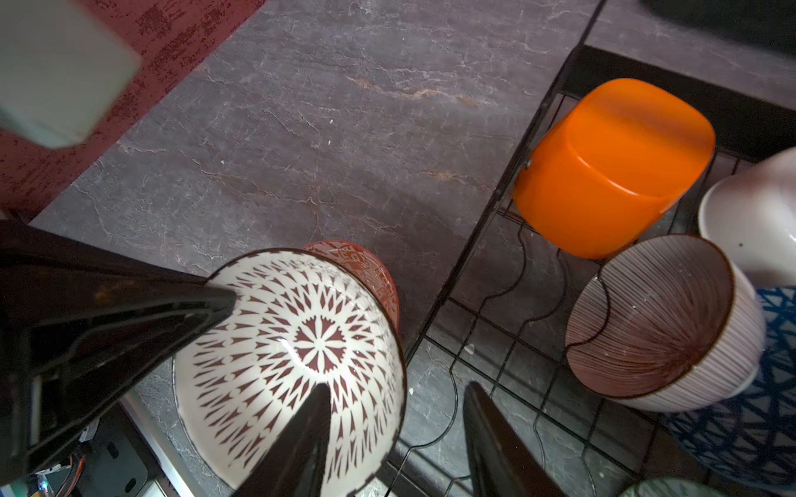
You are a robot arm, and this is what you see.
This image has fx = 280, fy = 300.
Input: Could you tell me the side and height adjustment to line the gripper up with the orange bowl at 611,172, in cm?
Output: That's 14.0 cm to the right and 4.6 cm up.
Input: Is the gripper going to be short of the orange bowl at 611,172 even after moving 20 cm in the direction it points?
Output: no
